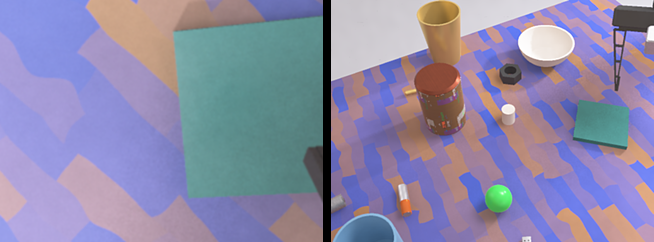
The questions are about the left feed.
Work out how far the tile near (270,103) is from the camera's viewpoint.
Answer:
0.210m
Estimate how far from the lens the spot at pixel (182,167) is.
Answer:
0.230m
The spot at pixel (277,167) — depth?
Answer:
0.218m
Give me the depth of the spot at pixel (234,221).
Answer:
0.237m
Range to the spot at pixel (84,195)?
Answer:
0.237m
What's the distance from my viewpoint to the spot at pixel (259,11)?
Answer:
0.207m
